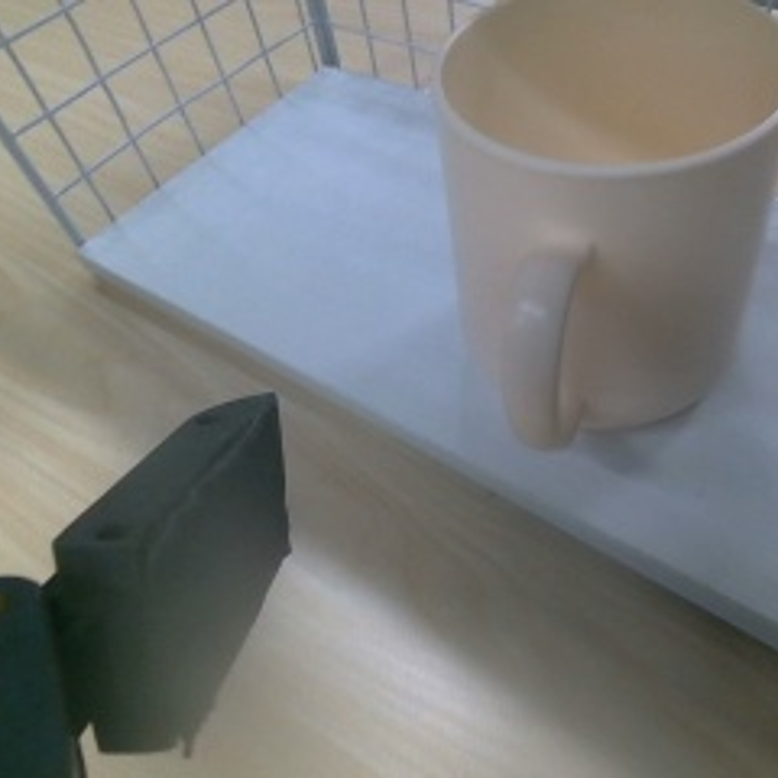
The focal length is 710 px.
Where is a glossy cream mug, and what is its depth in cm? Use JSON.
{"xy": [624, 202], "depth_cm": 13.4}
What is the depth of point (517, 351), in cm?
13.5
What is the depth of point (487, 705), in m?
0.177
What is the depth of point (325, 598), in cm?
19.7
